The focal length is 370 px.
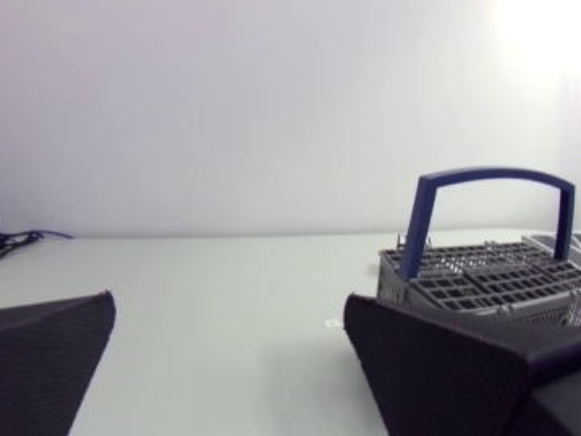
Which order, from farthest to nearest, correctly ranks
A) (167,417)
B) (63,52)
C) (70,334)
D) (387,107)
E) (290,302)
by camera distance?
(387,107) > (63,52) > (290,302) > (167,417) > (70,334)

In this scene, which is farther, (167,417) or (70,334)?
(167,417)

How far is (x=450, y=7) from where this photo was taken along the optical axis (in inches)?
29.96

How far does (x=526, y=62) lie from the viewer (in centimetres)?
84.3

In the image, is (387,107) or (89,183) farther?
(387,107)

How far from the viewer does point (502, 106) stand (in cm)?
85.9

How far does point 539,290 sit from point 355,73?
62.4 centimetres

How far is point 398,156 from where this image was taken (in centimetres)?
83.3

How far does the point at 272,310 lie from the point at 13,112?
2.324ft

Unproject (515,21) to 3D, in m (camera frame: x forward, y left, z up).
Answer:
(0.806, -0.680, 0.546)

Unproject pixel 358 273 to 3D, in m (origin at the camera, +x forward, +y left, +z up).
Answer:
(0.623, -0.119, -0.094)

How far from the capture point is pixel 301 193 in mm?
811

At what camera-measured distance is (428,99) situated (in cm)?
81.2

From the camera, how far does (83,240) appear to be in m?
0.710

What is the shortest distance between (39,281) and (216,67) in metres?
0.538

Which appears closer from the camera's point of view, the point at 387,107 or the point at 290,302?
the point at 290,302

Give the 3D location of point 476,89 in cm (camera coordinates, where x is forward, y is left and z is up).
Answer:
(83.1, -49.8, 32.3)

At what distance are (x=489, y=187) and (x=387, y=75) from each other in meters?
0.426

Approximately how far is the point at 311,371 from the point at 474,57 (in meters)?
0.862

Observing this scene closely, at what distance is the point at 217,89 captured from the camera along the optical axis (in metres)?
0.716

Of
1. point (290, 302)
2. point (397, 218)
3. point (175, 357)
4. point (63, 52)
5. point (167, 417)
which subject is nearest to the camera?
point (167, 417)

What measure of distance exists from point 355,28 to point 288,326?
2.109ft

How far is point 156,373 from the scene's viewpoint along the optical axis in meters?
0.333
